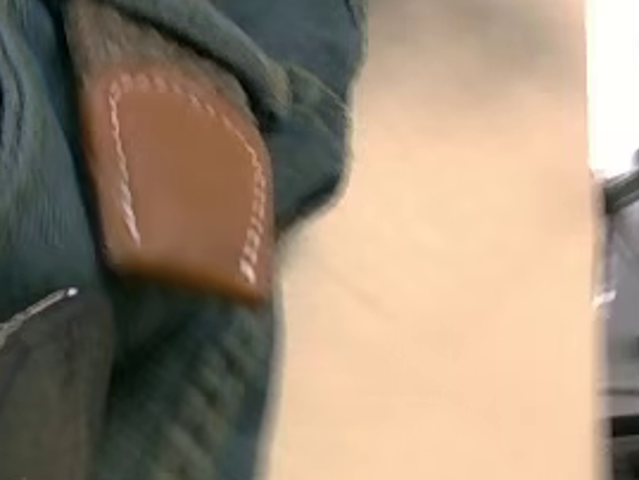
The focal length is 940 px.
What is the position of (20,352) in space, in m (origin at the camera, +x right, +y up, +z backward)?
(-0.024, -0.009, -0.076)

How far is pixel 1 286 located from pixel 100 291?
0.011 m

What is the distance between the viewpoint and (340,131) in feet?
0.645

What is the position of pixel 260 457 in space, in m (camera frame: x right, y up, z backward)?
(-0.010, -0.035, -0.153)

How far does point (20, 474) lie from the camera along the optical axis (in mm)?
73

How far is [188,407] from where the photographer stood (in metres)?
0.140

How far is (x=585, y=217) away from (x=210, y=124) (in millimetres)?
176

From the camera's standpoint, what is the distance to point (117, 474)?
0.128m

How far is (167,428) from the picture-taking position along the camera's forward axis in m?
0.136

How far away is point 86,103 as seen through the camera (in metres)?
0.123

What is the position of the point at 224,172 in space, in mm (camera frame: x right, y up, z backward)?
(-13, 10, -135)

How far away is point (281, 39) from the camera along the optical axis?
0.671ft

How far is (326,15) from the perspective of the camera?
21.8 centimetres

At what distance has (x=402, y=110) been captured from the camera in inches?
9.88

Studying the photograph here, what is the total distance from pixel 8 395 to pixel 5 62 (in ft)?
0.192

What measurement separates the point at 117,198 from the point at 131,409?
32 mm
